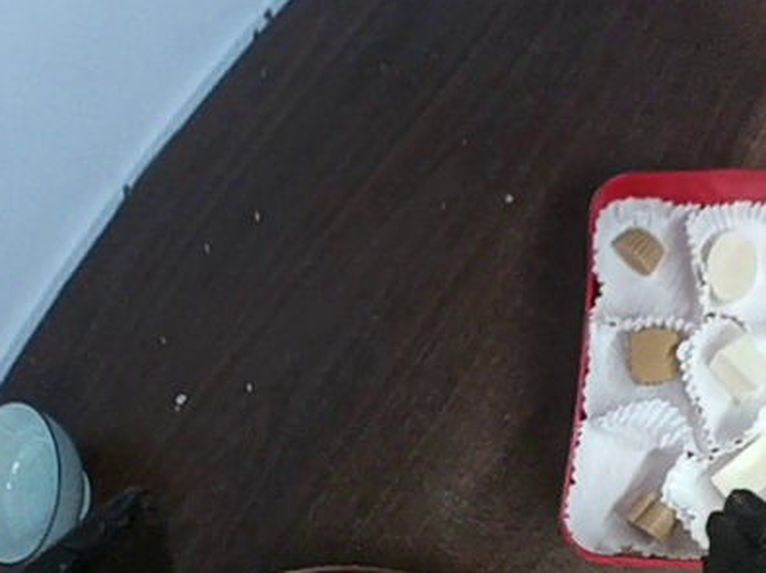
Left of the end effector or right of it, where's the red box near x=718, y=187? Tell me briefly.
Right.
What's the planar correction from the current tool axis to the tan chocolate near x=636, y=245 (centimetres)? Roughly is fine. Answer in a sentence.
Move the gripper 11cm right and 8cm down.
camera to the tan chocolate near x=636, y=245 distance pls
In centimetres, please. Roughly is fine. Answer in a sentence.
The depth is 34cm.
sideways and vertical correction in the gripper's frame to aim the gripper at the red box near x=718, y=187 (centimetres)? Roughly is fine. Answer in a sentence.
It's 14cm right and 4cm down.
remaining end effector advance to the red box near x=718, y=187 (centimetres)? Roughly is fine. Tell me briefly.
Close to 23cm.
